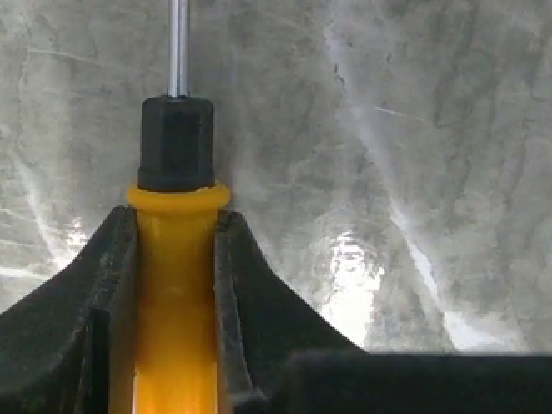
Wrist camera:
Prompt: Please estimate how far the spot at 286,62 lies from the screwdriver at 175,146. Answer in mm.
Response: 29 millimeters.

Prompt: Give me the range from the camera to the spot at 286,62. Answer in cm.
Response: 14.3 centimeters.

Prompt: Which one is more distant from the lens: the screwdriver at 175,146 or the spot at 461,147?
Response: The spot at 461,147.

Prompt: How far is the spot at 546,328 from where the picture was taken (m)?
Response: 0.178 meters.

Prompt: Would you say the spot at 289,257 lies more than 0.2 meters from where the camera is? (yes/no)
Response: No.

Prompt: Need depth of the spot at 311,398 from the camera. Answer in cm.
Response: 3.4 centimeters.

